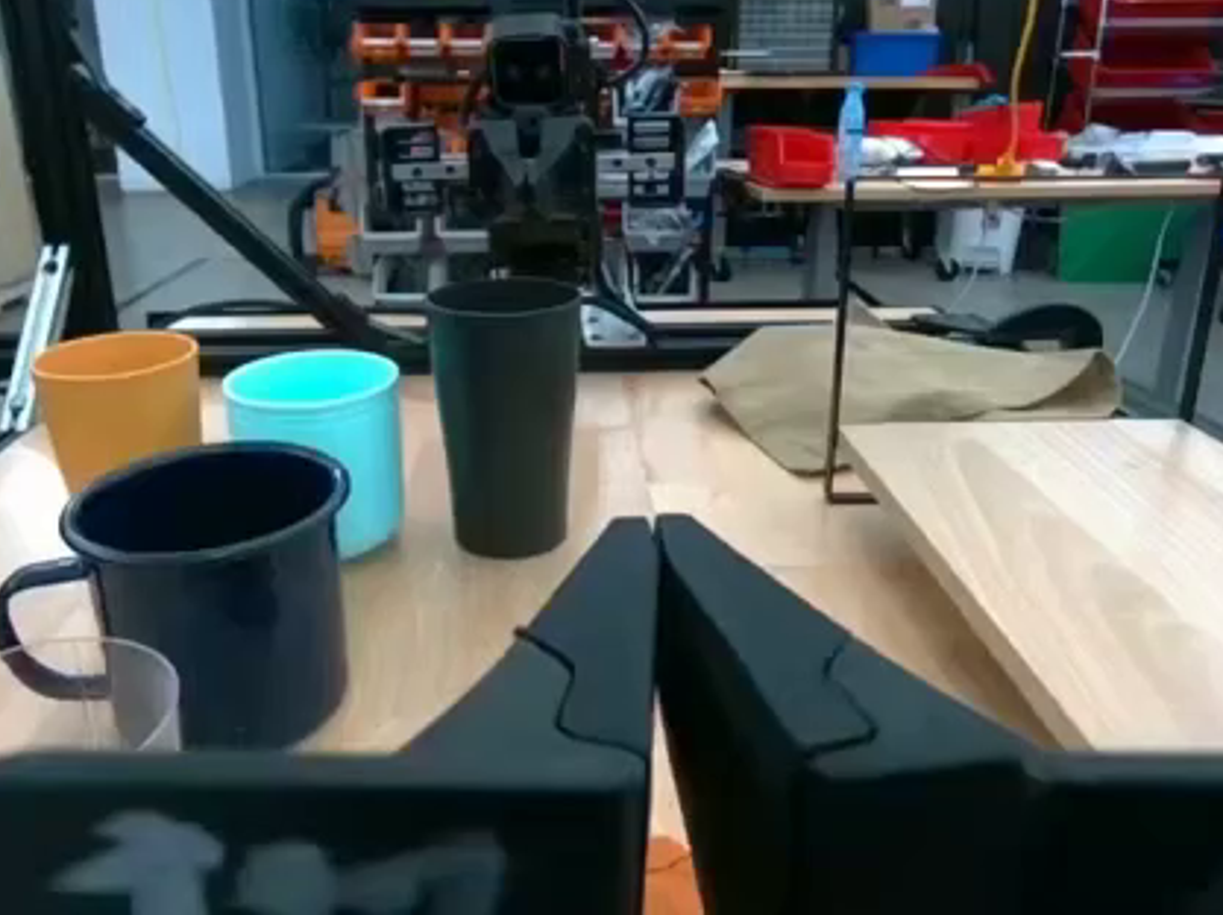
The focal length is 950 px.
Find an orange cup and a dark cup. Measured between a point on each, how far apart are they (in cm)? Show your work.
Orange cup: at (118, 400), depth ≈ 44.0 cm
Dark cup: at (502, 324), depth ≈ 42.3 cm
Difference in the image plane ≈ 18.3 cm
Depth difference = 44.0 - 42.3 = 1.7 cm
Straight-line distance = √(difference in the image plane² + depth difference²) = √(18.3² + 1.7²) = 18.4 cm
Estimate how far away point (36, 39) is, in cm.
66.1
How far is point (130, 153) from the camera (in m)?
0.702
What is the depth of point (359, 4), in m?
2.232
